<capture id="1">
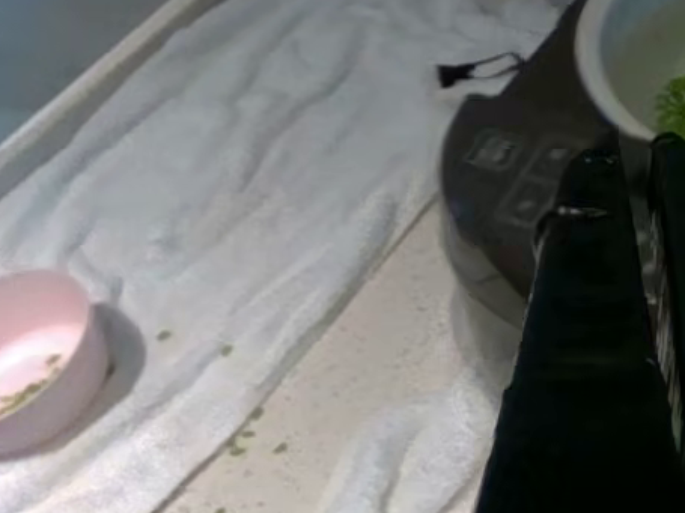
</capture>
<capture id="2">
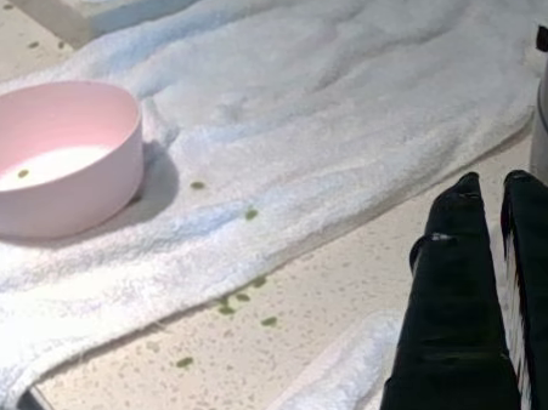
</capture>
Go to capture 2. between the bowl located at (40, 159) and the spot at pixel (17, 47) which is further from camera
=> the spot at pixel (17, 47)
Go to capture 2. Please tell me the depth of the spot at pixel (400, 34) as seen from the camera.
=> 24.8 inches
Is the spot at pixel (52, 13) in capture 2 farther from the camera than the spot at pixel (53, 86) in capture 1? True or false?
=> false
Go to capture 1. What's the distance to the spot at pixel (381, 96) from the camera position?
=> 29.6 inches
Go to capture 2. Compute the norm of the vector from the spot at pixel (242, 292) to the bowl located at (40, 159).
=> 7.2 inches
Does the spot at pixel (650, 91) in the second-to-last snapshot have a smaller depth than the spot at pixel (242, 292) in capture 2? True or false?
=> false
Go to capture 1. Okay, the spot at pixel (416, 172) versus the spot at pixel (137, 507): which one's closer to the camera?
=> the spot at pixel (137, 507)
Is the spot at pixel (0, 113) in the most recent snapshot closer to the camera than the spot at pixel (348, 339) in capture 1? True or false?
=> true
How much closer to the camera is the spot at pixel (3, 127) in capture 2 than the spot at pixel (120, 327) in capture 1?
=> 5.5 inches
